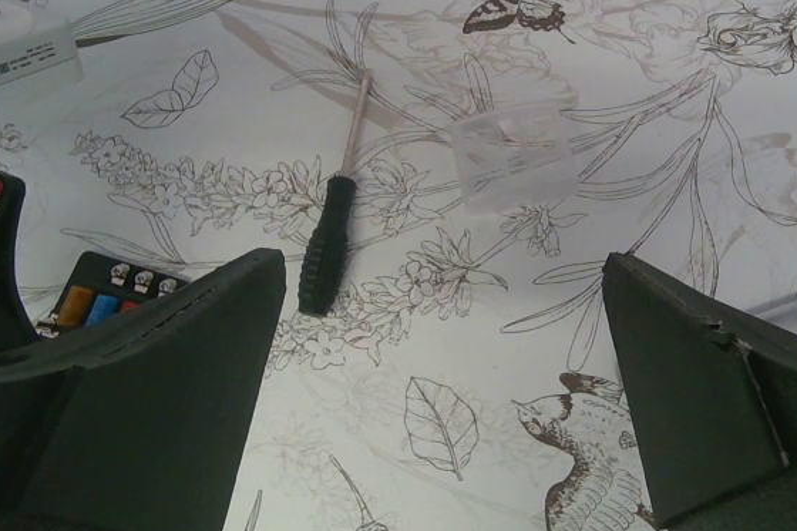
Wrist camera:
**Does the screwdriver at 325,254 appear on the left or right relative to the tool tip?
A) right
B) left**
B)

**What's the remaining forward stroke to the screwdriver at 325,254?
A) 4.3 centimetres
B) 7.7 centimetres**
B)

